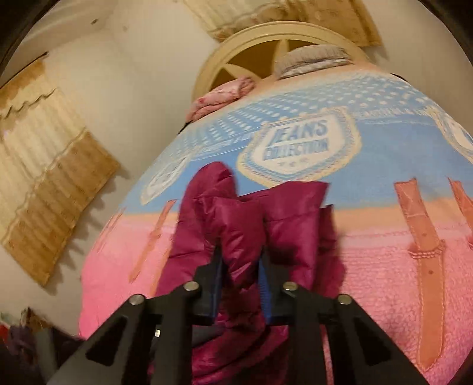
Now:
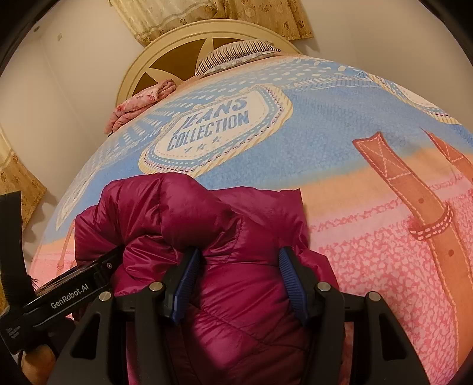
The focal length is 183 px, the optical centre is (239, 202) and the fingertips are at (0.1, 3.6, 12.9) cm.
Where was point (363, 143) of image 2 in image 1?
[401, 186]
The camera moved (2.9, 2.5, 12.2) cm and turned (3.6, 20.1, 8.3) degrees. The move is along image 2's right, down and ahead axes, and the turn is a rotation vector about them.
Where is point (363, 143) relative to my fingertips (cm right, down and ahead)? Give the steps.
Same point in image 1: (401, 186)
Lens distortion: too large to triangulate
Depth by eye ≈ 17.1 cm
Right of the camera ≈ 14.8 cm
Down from the camera ≈ -7.0 cm
From the fingertips = (right, down, depth) − fingertips = (14.8, -7.0, 17.1) − (0.1, 3.6, 12.9) = (14.7, -10.6, 4.2) cm
Between the fingers? no
